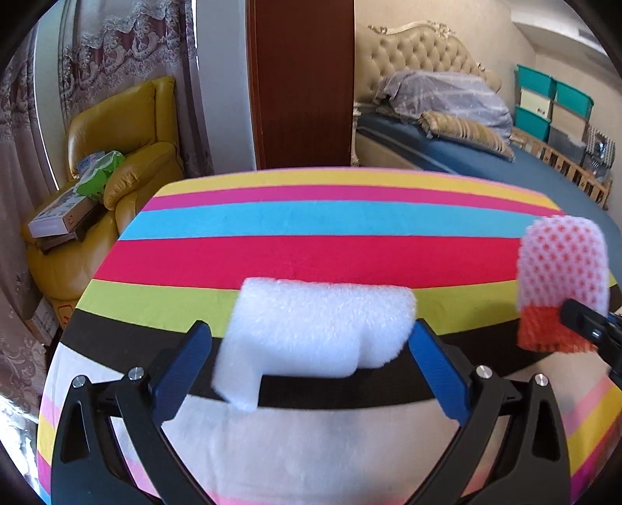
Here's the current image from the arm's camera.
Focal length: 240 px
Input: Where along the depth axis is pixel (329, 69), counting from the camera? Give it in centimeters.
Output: 45.3
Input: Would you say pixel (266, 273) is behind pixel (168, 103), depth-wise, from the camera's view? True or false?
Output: false
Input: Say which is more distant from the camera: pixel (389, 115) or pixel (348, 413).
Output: pixel (389, 115)
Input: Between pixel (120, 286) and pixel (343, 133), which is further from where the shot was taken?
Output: pixel (343, 133)
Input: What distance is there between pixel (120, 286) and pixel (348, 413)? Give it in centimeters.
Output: 22.4
